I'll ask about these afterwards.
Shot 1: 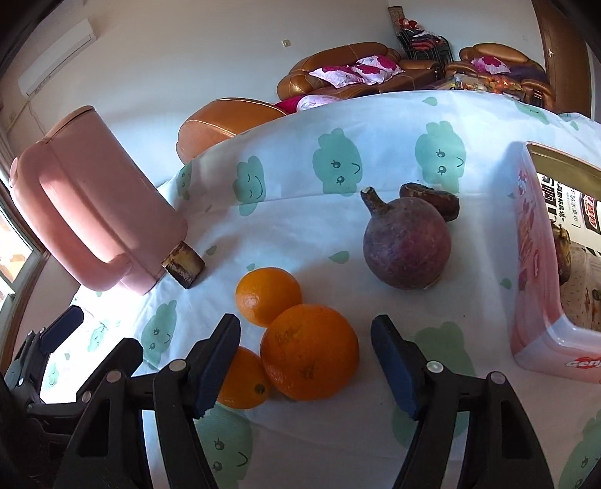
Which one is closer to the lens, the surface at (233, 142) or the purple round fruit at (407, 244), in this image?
the purple round fruit at (407, 244)

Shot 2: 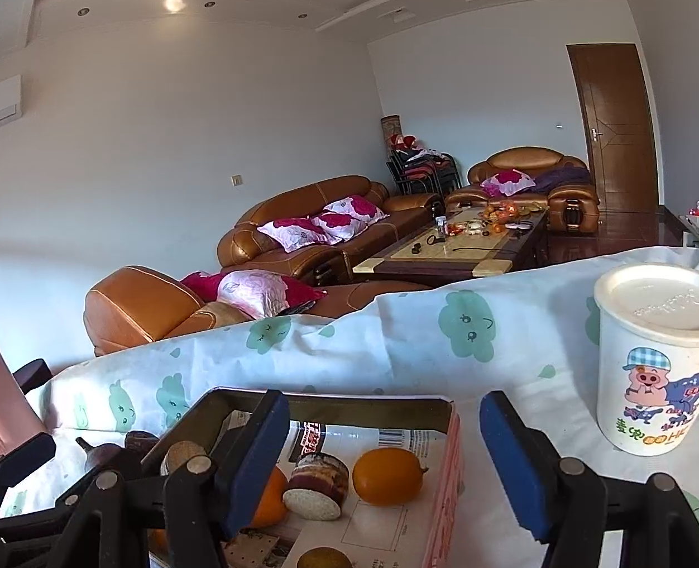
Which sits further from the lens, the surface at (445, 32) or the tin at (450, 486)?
the surface at (445, 32)

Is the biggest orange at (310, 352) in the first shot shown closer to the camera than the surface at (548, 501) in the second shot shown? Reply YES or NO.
NO

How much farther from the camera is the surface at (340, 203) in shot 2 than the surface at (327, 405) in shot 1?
2.988 m

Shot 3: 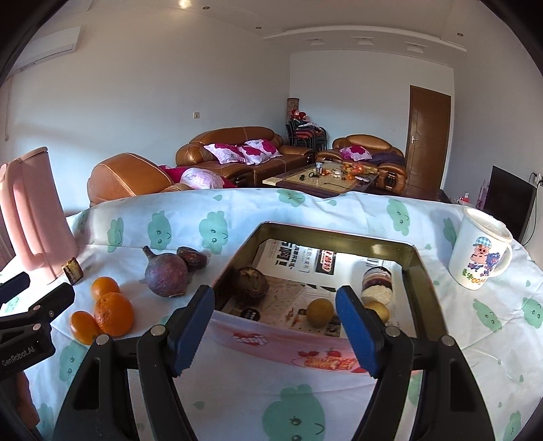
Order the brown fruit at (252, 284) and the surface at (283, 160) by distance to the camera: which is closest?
the brown fruit at (252, 284)

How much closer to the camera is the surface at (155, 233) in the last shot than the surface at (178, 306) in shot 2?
0.870 m

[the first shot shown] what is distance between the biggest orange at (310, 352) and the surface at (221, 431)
0.083 m

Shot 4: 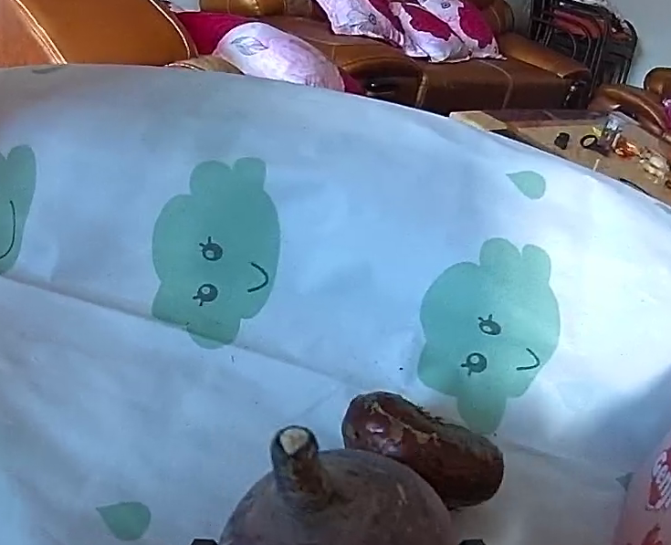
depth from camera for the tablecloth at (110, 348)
0.167 m

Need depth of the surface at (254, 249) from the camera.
0.183 m

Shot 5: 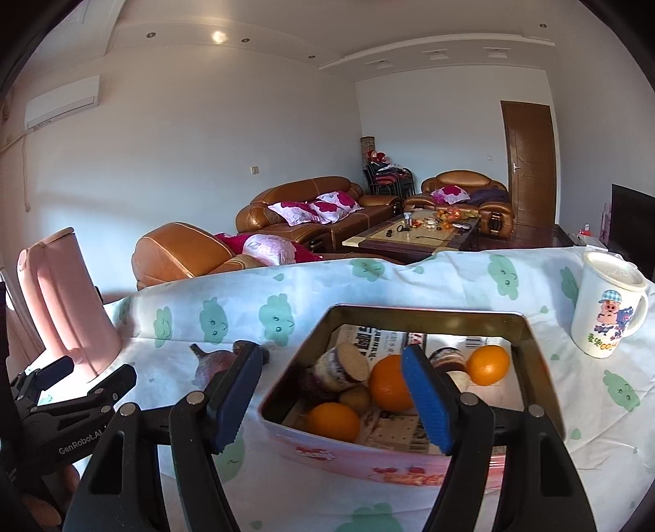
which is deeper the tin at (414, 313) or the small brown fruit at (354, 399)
the tin

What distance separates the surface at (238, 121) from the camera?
2.281 m

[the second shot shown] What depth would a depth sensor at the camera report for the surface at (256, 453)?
0.082 m

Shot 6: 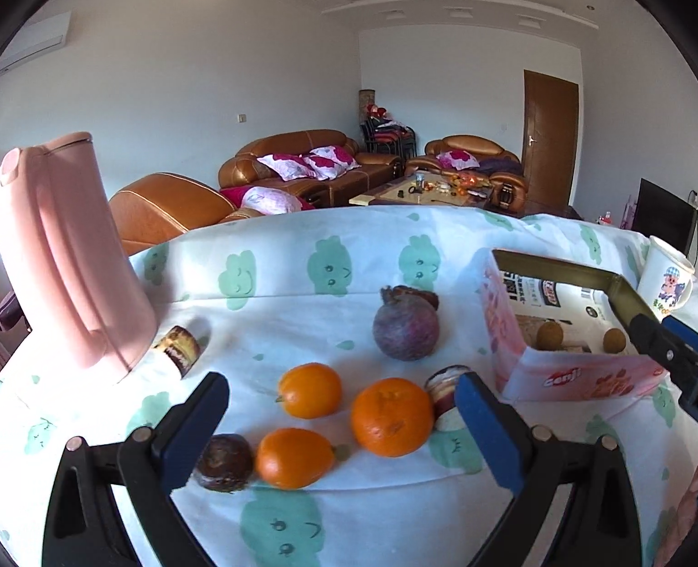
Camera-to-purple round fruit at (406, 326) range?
0.180 m

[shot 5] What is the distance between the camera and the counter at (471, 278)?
0.263 m

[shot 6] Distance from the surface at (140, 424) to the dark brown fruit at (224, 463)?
0.094 m

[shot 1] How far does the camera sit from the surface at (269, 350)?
0.095 m

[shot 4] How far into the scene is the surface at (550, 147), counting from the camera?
1.495 m

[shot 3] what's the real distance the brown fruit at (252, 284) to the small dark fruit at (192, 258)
0.087 m

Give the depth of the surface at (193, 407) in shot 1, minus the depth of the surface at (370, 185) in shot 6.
-2.741 m

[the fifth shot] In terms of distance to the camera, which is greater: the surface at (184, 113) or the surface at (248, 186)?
the surface at (248, 186)

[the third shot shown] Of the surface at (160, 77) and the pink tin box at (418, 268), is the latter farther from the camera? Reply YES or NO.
NO

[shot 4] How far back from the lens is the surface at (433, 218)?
0.176 m

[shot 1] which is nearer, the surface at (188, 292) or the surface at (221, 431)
the surface at (221, 431)

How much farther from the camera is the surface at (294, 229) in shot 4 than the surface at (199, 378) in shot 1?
0.112 m

